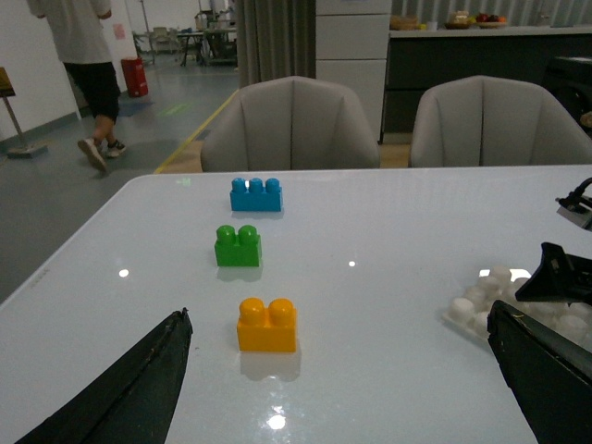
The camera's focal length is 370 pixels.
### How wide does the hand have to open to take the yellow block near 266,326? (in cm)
6.3cm

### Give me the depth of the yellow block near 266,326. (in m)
0.395m

